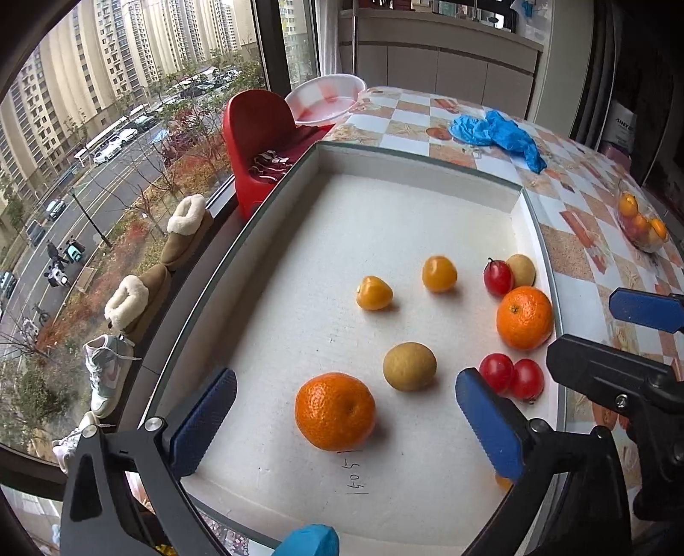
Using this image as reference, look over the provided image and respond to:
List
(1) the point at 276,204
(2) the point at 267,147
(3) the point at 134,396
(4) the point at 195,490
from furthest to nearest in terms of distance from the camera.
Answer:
(2) the point at 267,147, (3) the point at 134,396, (1) the point at 276,204, (4) the point at 195,490

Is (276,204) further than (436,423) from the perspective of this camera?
Yes

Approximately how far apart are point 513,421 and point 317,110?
1.356 meters

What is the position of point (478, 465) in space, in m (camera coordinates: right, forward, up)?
(0.073, 0.108, -0.094)

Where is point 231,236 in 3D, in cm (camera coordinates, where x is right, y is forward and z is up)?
(-41.7, 88.8, 20.5)

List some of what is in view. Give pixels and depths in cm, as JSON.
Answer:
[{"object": "white basin", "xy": [324, 101], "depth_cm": 104.1}, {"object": "orange", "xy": [335, 412], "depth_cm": 9.9}, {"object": "red chair", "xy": [257, 140], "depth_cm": 72.4}, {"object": "yellow tomato", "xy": [438, 273], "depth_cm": 15.3}, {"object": "blue crumpled cloth", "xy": [497, 132], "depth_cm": 29.3}, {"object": "white tray", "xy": [384, 167], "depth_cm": 23.0}]

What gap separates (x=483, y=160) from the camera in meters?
0.281

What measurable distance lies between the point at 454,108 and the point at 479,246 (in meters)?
0.414

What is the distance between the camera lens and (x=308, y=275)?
0.585ft

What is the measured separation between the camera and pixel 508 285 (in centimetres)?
15.3

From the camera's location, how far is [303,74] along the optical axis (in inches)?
44.69

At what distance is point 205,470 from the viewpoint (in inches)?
4.27

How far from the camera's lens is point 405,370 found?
12.0cm

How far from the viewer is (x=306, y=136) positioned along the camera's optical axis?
0.838m

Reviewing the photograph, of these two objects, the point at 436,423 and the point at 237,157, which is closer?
the point at 436,423

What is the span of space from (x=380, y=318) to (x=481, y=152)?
0.299 m

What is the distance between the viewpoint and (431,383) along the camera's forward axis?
136mm

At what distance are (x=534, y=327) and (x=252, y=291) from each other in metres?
0.178
